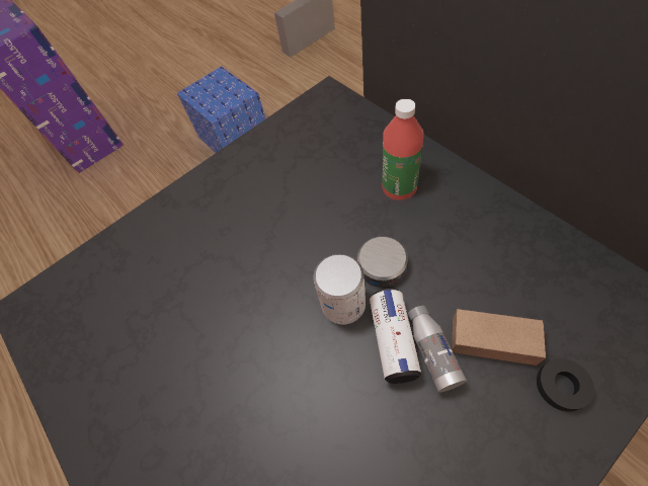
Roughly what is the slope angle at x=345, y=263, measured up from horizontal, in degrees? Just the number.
0
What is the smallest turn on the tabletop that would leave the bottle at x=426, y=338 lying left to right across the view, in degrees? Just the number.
73
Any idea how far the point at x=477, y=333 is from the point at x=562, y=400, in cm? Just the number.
13.7
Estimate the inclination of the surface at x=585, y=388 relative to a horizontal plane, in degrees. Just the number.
0
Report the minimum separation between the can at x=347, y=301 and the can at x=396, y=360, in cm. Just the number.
0.7
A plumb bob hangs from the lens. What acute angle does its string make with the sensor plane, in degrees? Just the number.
58
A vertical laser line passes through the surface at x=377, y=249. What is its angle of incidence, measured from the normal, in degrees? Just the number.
0
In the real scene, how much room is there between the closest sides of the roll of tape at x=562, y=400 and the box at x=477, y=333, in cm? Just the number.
0.6
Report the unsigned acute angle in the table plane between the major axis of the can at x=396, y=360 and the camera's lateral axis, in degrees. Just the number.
83
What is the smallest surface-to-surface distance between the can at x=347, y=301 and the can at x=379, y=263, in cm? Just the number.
1.8
